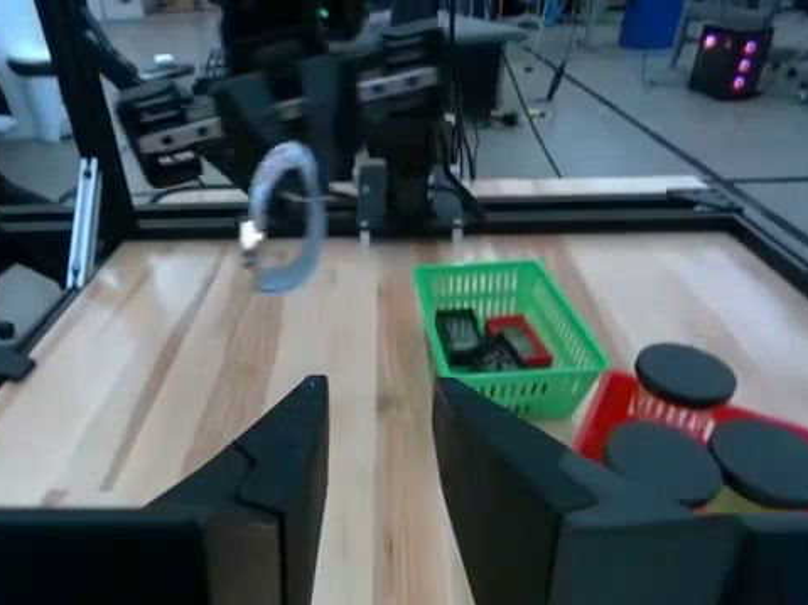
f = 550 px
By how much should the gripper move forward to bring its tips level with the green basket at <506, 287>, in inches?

14.6 inches

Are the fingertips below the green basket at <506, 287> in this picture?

yes

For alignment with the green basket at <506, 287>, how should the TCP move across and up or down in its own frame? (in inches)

5.8 inches right, 4.0 inches down

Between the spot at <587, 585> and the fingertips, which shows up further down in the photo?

the spot at <587, 585>

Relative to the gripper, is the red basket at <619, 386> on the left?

no

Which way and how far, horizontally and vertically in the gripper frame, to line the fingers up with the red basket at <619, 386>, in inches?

7.0 inches right, 4.6 inches down

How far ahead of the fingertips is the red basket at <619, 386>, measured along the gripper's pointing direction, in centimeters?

21.7 centimeters

